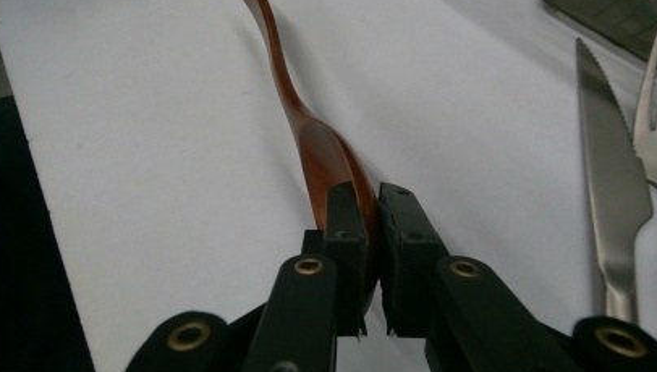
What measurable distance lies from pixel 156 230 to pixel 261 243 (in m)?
0.048

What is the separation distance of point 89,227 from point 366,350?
13.1cm

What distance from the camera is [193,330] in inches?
2.26

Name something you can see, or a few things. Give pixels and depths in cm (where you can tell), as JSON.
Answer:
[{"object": "long wooden spoon", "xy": [313, 143]}, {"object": "steel fork", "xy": [656, 128], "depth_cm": 14.0}]

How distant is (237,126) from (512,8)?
0.159m

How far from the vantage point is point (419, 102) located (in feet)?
0.545

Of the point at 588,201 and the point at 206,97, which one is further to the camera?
the point at 206,97

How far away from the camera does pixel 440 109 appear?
163 millimetres

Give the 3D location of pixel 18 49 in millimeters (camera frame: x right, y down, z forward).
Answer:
(-199, -88, 226)

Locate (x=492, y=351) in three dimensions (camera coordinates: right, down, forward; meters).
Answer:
(0.023, 0.023, 0.049)

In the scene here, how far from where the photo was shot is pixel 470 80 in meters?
0.169

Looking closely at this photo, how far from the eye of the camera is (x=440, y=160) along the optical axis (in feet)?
0.495

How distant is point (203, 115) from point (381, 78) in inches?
3.63

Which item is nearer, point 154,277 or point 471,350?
point 471,350

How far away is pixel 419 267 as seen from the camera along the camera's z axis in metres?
0.073

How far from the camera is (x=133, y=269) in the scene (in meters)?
0.145

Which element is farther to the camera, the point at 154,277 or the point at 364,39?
the point at 364,39

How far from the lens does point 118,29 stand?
0.222 metres
